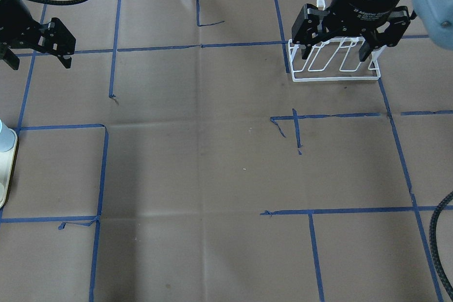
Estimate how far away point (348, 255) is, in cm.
73.6
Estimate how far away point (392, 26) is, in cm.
47.2
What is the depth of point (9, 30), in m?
0.45
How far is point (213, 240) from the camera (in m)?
0.76
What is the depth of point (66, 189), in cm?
83.0
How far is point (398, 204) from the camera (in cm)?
77.2
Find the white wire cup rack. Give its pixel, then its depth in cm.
(335, 60), 93.7 cm
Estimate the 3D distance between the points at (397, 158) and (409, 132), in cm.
7.8
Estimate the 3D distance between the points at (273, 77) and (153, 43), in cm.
36.1
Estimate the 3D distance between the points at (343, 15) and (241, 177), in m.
0.47
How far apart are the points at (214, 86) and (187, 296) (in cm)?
51.8
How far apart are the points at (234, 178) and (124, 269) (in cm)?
32.0
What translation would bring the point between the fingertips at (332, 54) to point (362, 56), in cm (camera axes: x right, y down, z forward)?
4.3, 0.6, -1.5
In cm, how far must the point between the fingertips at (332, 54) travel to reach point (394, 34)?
9.6
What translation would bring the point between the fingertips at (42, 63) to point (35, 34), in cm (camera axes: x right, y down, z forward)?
3.1, -2.5, -9.2
